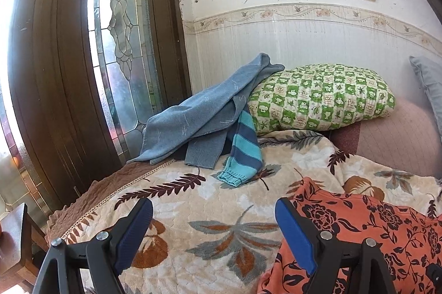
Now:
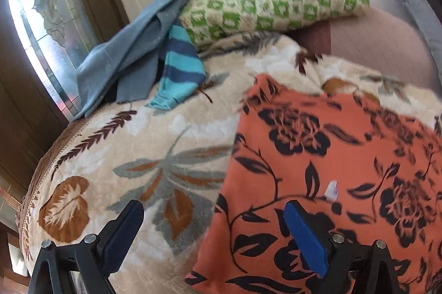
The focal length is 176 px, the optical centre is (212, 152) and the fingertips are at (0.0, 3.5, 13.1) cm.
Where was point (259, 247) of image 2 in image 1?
[295, 281]
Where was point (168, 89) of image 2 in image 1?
[233, 167]
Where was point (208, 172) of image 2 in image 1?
[264, 239]
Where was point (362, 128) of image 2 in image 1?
[362, 220]
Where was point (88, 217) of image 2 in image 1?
[167, 254]
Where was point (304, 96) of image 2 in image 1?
[330, 195]
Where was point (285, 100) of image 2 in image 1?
[318, 199]
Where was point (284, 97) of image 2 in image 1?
[318, 196]
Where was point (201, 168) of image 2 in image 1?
[260, 236]
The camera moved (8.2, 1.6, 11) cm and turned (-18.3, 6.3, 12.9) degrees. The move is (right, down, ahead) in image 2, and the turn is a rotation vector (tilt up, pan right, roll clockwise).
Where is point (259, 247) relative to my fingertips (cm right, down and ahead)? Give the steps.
Same point in image 1: (295, 281)
Lens distortion: too large to triangulate
Depth by eye: about 10.5 cm
Right of the camera: about 3.2 cm
Down from the camera: about 6.5 cm
From the fingertips = (right, down, depth) - fingertips = (3.2, 6.5, 10.5) - (0.0, 3.5, 13.1) = (3.2, 3.0, -2.6) cm
If I closed now, would that point be between the fingertips? no
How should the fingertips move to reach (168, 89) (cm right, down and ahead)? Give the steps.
Same point in image 1: (233, 167)
Lens distortion: too large to triangulate
Depth by eye: about 32.2 cm
Right of the camera: about -8.7 cm
Down from the camera: about -12.4 cm
From the fingertips = (right, down, depth) - fingertips = (-8.7, -12.4, 32.2) - (0.0, 3.5, 13.1) = (-8.7, -15.9, 19.1) cm
If I closed now, would that point be between the fingertips? no
